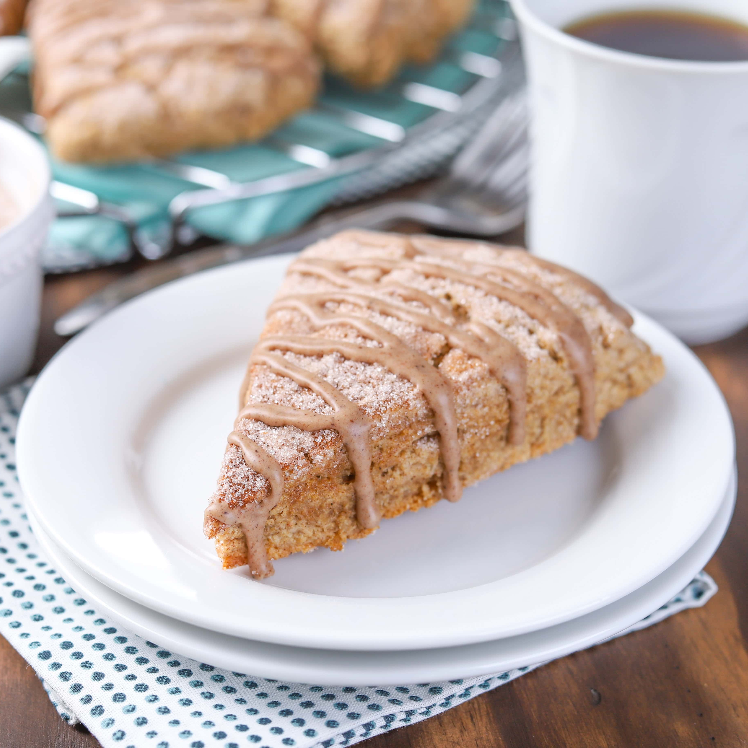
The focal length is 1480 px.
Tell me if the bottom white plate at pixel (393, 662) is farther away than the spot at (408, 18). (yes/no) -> no
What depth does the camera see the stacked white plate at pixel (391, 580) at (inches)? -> 13.7 in
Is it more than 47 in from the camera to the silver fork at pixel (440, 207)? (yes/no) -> no
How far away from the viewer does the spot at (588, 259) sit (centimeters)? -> 43.6 cm
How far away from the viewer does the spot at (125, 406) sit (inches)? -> 15.3 in
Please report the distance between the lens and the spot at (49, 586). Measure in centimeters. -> 35.2 cm
